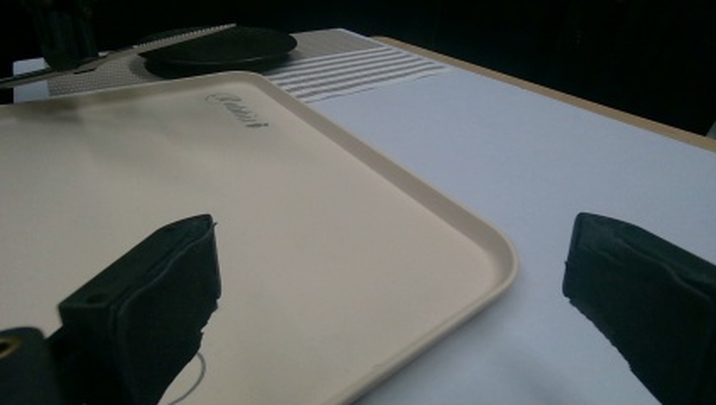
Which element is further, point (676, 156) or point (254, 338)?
point (676, 156)

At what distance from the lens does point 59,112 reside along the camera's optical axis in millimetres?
334

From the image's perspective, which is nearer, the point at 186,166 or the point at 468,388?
the point at 468,388

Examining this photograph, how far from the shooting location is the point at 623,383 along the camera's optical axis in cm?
15.4

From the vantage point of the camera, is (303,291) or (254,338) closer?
(254,338)

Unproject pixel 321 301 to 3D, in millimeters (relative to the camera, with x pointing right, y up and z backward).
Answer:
(-17, -48, -179)

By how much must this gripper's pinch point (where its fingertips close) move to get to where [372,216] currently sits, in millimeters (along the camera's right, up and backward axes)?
(1, -3, -118)

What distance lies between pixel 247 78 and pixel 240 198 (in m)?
0.23

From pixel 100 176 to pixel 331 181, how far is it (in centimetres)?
16.3

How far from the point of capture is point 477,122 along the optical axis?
36.6cm

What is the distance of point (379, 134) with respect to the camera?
1.098 ft

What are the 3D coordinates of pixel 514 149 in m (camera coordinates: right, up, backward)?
(0.138, 0.046, -0.322)

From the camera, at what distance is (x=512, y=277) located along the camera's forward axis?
0.17 metres

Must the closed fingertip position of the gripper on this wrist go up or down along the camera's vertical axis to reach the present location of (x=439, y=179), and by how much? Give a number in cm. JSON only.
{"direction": "up", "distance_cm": 2.3}

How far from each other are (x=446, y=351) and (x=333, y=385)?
0.05 meters

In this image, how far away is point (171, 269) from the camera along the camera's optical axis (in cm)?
6.7

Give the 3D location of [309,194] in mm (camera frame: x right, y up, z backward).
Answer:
(-32, 5, -248)

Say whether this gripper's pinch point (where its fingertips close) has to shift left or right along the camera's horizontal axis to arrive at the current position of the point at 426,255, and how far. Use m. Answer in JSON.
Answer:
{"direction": "right", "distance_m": 0.029}

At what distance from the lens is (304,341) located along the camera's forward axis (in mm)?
161

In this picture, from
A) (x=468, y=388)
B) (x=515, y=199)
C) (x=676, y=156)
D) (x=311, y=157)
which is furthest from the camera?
(x=676, y=156)

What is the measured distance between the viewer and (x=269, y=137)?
0.31 metres

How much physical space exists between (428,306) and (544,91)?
381 millimetres

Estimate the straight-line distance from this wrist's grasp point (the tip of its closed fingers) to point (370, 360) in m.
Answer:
0.07

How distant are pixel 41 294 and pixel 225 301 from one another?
0.09 metres

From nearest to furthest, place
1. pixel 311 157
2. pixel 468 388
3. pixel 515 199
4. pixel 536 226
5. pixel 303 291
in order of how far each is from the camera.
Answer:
pixel 468 388 < pixel 303 291 < pixel 536 226 < pixel 515 199 < pixel 311 157

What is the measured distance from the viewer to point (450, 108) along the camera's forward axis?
390mm

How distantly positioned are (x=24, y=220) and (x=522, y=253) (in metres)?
0.29
